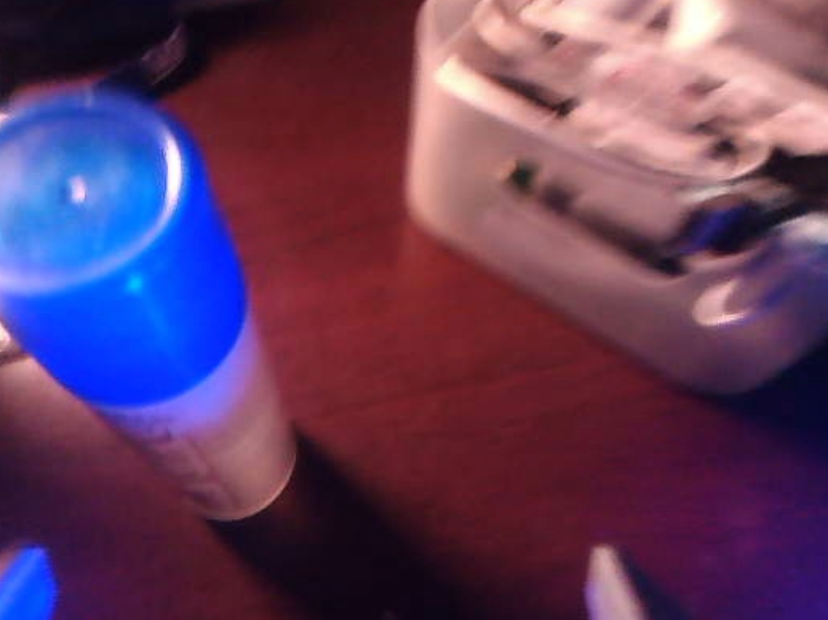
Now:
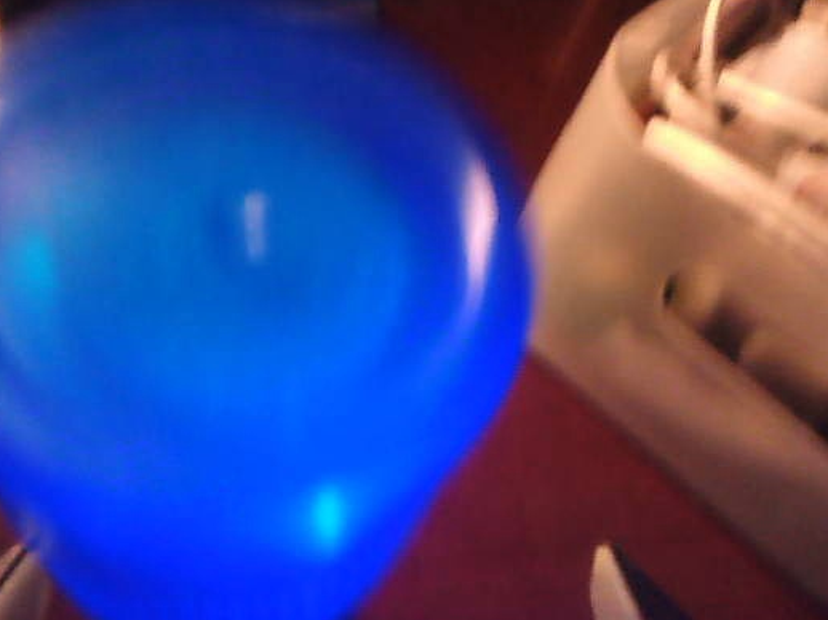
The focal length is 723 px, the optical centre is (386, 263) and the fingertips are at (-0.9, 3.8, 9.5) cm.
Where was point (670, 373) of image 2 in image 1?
[531, 238]
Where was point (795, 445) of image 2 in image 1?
[621, 268]
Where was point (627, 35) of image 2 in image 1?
out of view
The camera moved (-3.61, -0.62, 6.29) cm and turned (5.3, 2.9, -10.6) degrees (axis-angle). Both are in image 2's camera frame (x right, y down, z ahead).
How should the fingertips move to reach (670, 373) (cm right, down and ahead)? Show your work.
Match in image 1: (531, 238)
Lens distortion: small
With the camera's turn undone = (531, 238) rotated by (-5.3, -2.9, 10.6) degrees = (490, 328)
Shift in x = 490 − 670 = -180 px
Pixels from centre = 490 − 386 = 104 px
Depth = (focal length × move right − pixels from centre × move ahead) ÷ shift = (723 × (-3.61) − 104 × 6.29) ÷ (-180) = (-2610.03 − 654.16) ÷ (-180) = -3264.19 ÷ (-180) = 18.1 cm
Right of the camera = (x − centre x) × depth ÷ focal length = (670 − 386) × 18.1 ÷ 723 = 7.1 cm
Down from the camera = (y − centre y) × depth ÷ focal length = (373 − 263) × 18.1 ÷ 723 = 2.8 cm
From the fingertips = (right, down, depth) − fingertips = (7.1, 2.8, 18.1) − (-0.9, 3.8, 9.5) = (8.0, -1.0, 8.6) cm
Between the fingers? no
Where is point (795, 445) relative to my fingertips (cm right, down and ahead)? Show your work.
Match in image 1: (621, 268)
Lens distortion: small
With the camera's turn undone = (621, 268) rotated by (-5.3, -2.9, 10.6) degrees = (572, 374)
Shift in x = 572 − 795 = -223 px
Pixels from centre = 572 − 386 = 186 px
Depth = (focal length × move right − pixels from centre × move ahead) ÷ shift = (723 × (-3.61) − 186 × 6.29) ÷ (-223) = (-2610.03 − 1169.94) ÷ (-223) = -3779.97 ÷ (-223) = 17.0 cm
Right of the camera = (x − centre x) × depth ÷ focal length = (795 − 386) × 17.0 ÷ 723 = 9.6 cm
Down from the camera = (y − centre y) × depth ÷ focal length = (445 − 263) × 17.0 ÷ 723 = 4.3 cm
From the fingertips = (right, down, depth) − fingertips = (9.6, 4.3, 17.0) − (-0.9, 3.8, 9.5) = (10.5, 0.5, 7.5) cm
Between the fingers? no
